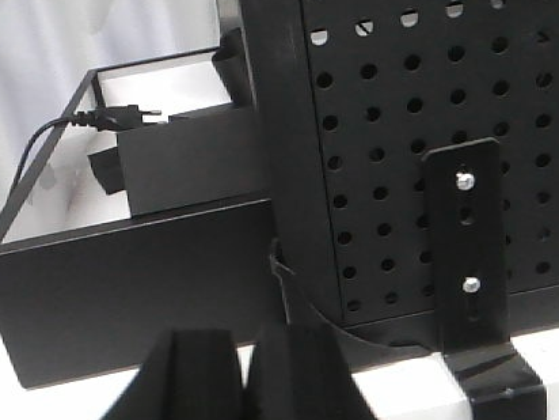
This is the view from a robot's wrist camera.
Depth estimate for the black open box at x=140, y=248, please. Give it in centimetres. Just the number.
29.4
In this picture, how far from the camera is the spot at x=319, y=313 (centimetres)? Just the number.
28.0
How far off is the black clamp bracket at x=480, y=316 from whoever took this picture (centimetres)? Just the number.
28.7
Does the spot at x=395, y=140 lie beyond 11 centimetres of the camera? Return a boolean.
true
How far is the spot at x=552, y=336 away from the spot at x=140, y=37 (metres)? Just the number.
0.788
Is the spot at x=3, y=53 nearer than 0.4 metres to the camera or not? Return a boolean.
false
